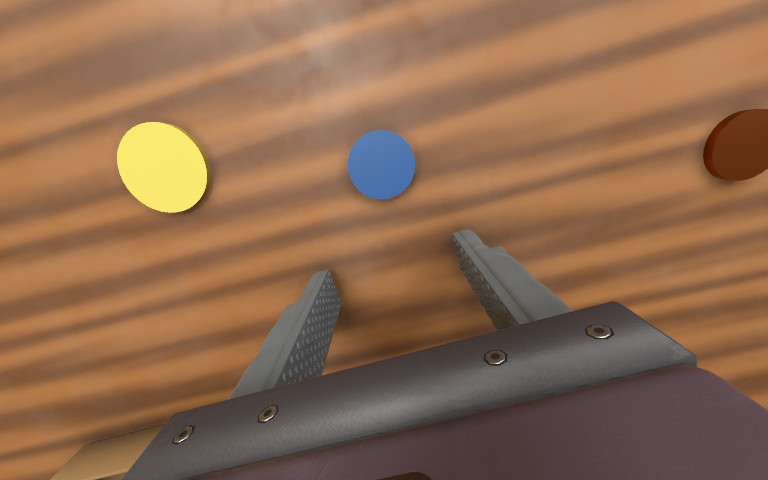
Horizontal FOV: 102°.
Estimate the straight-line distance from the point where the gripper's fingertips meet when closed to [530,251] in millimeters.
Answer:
82

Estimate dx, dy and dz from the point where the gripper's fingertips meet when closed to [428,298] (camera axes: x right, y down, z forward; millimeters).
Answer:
(21, 19, 11)

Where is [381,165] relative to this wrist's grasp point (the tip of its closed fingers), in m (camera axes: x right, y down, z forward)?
(-0.008, -0.057, -0.018)

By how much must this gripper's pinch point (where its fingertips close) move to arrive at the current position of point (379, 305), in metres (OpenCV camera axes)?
(-0.009, 0.024, 0.013)

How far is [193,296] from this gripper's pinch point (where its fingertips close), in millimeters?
128

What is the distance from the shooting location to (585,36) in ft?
0.501

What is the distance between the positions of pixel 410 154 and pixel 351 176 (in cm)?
3.4

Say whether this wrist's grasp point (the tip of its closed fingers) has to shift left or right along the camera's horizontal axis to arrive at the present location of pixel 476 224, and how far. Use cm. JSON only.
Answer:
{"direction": "right", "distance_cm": 4.7}

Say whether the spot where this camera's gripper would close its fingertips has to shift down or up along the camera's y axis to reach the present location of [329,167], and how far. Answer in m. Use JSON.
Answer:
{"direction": "up", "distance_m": 0.058}

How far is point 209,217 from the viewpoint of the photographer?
0.594ft

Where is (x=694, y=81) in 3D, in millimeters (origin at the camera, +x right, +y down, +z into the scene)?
(157, -80, 158)

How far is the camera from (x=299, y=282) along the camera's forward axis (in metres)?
0.193

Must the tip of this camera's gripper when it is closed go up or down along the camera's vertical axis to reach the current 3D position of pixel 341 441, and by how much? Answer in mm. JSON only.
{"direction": "down", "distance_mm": 19}

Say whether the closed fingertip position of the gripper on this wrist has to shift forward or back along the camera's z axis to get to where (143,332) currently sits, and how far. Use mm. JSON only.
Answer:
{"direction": "forward", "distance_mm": 20}

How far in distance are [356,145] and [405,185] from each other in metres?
0.033

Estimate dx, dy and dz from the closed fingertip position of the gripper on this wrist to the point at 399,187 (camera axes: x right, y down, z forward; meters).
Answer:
(0.002, -0.046, -0.015)

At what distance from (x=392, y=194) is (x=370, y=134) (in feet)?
0.109

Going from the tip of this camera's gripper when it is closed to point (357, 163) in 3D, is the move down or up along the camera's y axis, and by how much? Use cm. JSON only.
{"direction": "up", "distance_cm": 5.8}

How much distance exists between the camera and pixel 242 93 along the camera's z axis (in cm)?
16.1

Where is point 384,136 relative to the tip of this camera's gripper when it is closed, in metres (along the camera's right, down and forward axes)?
(-0.006, -0.071, -0.022)
